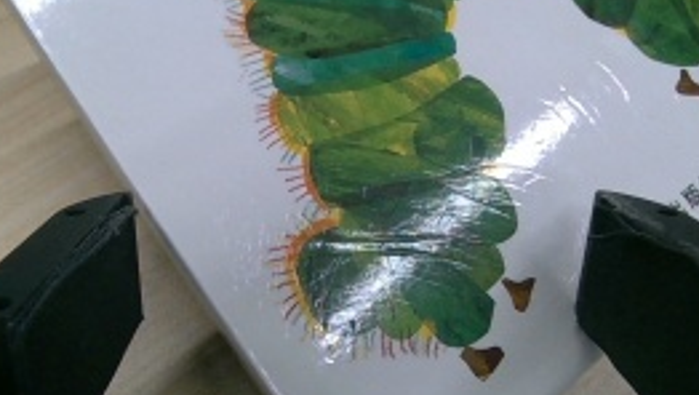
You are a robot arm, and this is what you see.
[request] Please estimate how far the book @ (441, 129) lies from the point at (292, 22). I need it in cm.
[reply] Estimated: 3.2 cm.
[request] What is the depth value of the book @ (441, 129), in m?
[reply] I'd estimate 0.096 m.
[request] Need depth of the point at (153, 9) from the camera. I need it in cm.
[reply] It's roughly 9.7 cm from the lens.
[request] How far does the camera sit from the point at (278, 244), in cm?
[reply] Roughly 8.5 cm from the viewpoint.
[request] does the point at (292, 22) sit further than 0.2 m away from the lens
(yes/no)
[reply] No
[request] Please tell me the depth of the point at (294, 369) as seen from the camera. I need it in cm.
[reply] Approximately 7.9 cm.
